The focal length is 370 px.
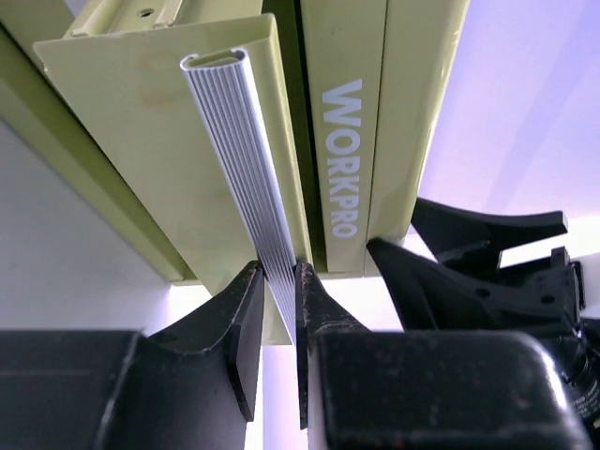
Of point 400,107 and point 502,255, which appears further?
point 502,255

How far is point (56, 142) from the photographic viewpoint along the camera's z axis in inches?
7.44

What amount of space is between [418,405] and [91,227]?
0.792ft

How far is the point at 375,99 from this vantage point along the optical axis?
0.572ft

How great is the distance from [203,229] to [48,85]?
12.4 centimetres

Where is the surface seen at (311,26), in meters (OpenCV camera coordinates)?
(0.007, -0.079, 0.143)

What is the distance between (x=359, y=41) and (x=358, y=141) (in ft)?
0.186

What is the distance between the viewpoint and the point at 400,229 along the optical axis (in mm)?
274

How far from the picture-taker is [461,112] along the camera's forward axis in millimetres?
564

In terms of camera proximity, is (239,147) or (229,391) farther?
(239,147)

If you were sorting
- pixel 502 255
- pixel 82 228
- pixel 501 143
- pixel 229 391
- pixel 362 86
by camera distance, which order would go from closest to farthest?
1. pixel 229 391
2. pixel 362 86
3. pixel 82 228
4. pixel 502 255
5. pixel 501 143

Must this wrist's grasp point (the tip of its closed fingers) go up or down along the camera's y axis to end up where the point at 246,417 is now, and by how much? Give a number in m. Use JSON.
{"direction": "down", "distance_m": 0.032}

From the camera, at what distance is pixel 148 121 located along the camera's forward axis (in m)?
0.097

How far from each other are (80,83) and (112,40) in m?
0.017

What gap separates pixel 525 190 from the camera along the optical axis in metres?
0.716

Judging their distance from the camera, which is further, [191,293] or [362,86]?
[191,293]

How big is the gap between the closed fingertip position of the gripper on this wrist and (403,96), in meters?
0.101

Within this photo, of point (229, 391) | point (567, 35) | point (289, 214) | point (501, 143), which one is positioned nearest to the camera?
point (229, 391)

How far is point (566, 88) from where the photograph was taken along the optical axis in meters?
0.528

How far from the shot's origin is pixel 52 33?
6.57 inches

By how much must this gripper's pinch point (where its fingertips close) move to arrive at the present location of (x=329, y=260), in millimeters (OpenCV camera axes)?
(36, 10, 162)

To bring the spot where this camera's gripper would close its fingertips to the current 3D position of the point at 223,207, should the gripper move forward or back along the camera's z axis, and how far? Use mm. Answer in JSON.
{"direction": "back", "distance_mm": 24}

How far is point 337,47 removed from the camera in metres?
0.151

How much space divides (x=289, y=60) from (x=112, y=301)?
188 mm

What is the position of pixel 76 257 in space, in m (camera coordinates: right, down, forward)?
(-0.126, 0.017, 0.212)

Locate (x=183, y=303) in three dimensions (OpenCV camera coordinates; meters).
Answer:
(-0.106, 0.072, 0.355)

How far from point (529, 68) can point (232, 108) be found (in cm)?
57.3
